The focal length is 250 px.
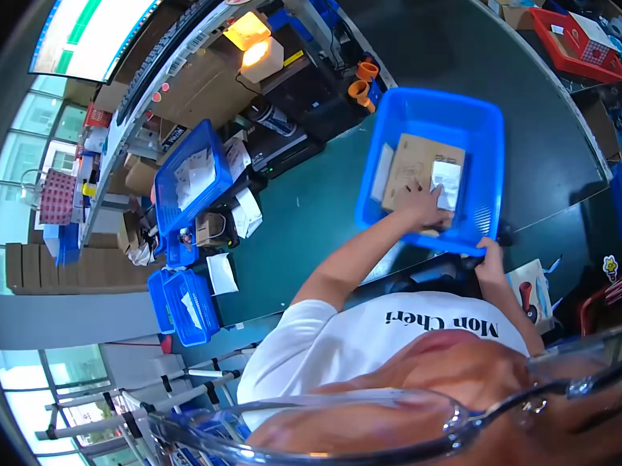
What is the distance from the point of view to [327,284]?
0.424 meters

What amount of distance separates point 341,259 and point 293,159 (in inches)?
21.78

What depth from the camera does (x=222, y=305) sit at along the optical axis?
1098 mm

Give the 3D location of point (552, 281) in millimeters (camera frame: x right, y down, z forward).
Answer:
(703, 144, 455)

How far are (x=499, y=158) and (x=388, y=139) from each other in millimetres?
317

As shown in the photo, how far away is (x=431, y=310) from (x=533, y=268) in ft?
1.581

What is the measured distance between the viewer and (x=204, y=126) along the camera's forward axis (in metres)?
0.950

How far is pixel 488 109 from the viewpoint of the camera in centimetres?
49.4

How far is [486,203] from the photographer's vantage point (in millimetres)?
513

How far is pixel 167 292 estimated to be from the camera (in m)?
1.148

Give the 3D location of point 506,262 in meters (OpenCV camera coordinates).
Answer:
(0.502, 0.076, 0.490)

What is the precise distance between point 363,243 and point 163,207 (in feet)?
3.270

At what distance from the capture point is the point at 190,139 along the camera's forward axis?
0.977 m

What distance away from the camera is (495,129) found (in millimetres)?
489

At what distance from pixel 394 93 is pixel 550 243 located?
2.110 ft

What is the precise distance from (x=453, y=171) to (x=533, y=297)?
0.433m

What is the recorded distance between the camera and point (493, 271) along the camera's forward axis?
1.374 feet

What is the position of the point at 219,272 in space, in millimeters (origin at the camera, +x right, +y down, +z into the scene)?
(-417, 174, 1058)
